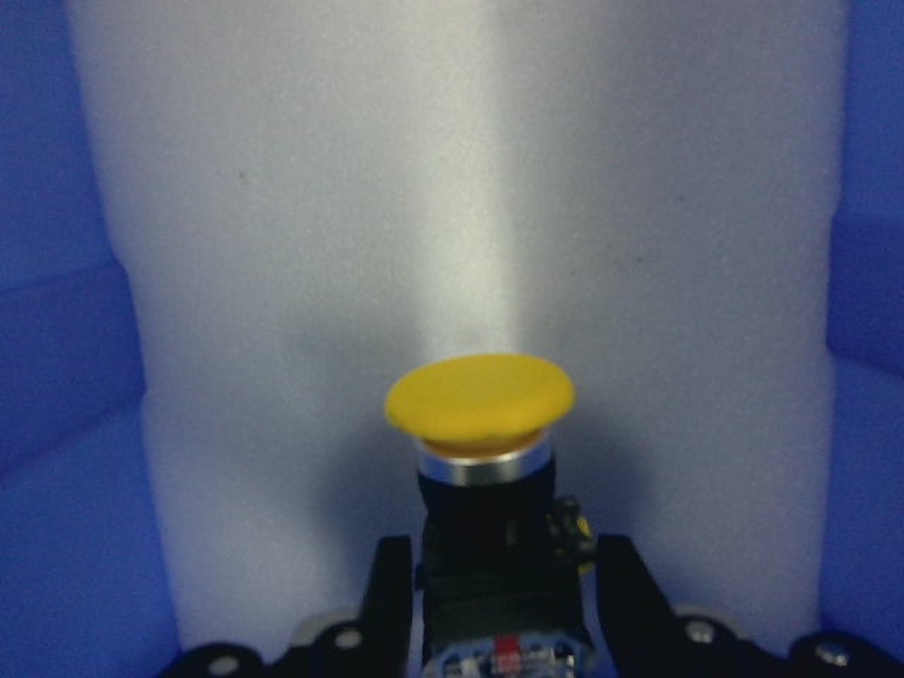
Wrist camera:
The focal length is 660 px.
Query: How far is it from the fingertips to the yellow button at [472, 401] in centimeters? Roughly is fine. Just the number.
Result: 5
